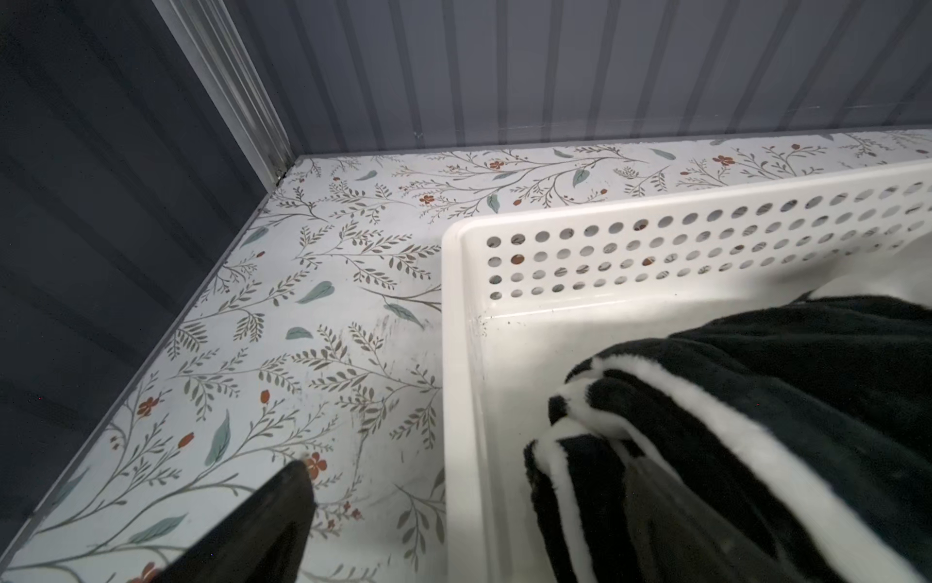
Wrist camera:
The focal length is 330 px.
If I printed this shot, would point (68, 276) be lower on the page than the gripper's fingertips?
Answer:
No.
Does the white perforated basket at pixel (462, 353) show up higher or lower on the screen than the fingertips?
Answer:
The white perforated basket at pixel (462, 353) is higher in the picture.
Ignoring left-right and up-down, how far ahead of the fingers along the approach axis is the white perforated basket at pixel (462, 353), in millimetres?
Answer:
Approx. 54 millimetres.
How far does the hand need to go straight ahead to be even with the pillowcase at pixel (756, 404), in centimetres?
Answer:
1.1 centimetres from the fingertips.
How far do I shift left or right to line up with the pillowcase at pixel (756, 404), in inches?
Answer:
Around 3.5 inches to the right.
